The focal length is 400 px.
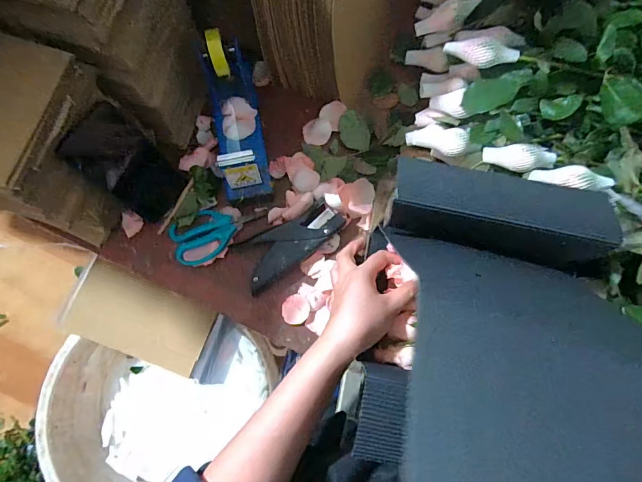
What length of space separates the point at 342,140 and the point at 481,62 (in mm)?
196

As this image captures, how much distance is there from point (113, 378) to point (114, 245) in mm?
750

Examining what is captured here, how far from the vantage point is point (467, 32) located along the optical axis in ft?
1.665

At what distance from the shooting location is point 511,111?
1.558 feet

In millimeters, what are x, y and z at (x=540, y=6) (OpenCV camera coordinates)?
(261, -278, 469)

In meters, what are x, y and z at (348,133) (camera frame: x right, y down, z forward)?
(0.038, -0.153, 0.563)

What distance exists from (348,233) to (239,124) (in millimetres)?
204

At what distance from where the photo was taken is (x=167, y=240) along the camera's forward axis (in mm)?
533

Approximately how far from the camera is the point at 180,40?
49.1cm

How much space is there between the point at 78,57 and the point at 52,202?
148 millimetres

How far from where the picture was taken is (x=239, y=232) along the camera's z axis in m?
0.540

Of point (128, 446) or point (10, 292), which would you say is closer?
point (128, 446)

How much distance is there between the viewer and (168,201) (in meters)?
0.543

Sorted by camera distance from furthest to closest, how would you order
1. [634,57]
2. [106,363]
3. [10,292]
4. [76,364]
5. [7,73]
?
1. [10,292]
2. [106,363]
3. [76,364]
4. [634,57]
5. [7,73]

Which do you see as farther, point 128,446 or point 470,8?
point 128,446

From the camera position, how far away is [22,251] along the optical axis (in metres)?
1.361

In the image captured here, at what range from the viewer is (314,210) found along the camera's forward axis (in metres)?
0.533

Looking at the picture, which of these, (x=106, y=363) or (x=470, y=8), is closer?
(x=470, y=8)

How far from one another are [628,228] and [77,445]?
3.854 ft

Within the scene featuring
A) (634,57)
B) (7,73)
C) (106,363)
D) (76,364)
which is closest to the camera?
(7,73)

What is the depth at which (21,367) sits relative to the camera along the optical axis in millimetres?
1283

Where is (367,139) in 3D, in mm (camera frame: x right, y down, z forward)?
(66, -144, 562)

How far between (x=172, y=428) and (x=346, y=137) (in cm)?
95.5
